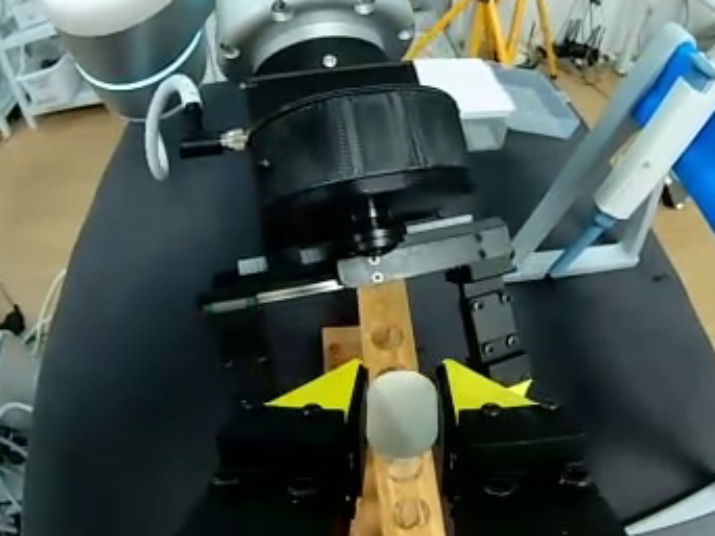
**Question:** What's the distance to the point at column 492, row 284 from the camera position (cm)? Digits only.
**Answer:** 18.5

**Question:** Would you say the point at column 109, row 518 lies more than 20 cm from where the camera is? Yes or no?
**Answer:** yes

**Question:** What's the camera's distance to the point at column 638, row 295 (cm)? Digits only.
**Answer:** 39.5

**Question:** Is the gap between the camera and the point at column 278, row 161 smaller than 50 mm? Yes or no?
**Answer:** no

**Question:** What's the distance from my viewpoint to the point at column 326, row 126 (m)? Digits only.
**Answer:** 0.104

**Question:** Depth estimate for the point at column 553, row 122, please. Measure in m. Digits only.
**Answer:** 0.504

